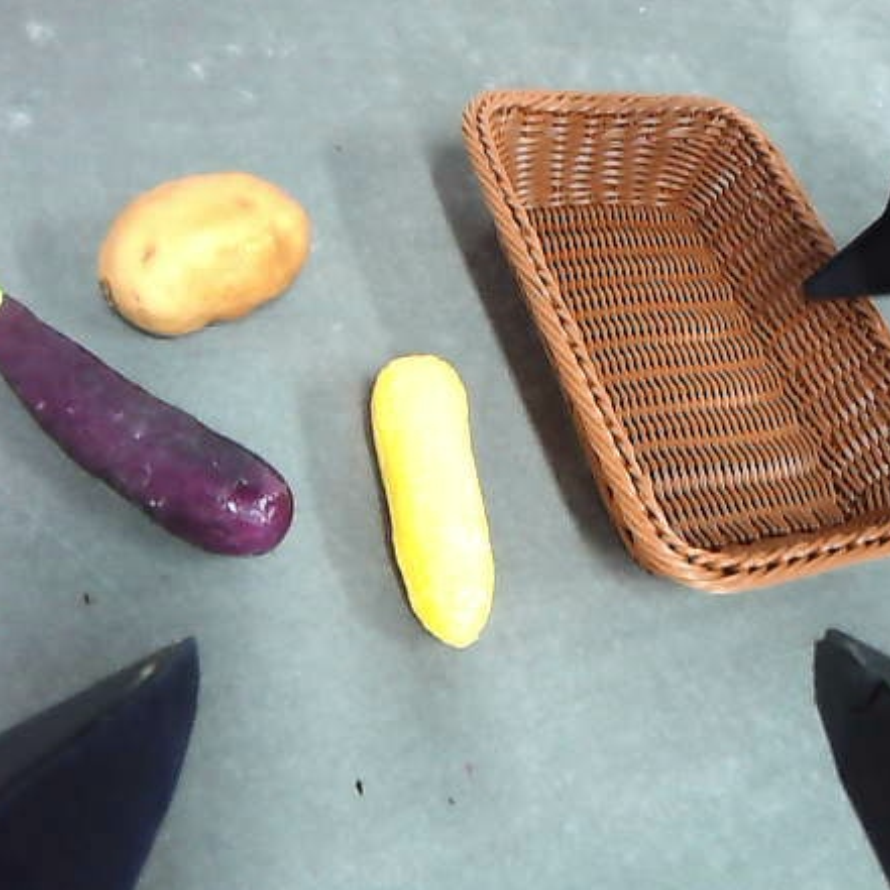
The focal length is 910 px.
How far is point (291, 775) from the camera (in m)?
0.336
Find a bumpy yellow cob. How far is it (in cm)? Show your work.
Position in the image: (432, 497)
Opposite edges: (409, 355), (458, 647)
Size in pixels = √((458 - 409)² + (647 - 355)²) = 296 px
Actual size ≈ 13.2 cm
Distance from the camera = focal length × actual size / size in pixels = 910 × 13.2 / 296 = 40.6 cm
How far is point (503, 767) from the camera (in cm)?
36.2
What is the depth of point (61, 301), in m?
0.412
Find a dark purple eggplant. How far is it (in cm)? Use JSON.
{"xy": [122, 422], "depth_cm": 35.1}
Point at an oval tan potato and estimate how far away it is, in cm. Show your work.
Position in the image: (202, 251)
Opposite edges: (99, 282), (307, 216)
Size in pixels = √((307 - 99)² + (282 - 216)²) = 218 px
Actual size ≈ 9.4 cm
Distance from the camera = focal length × actual size / size in pixels = 910 × 9.4 / 218 = 39.2 cm
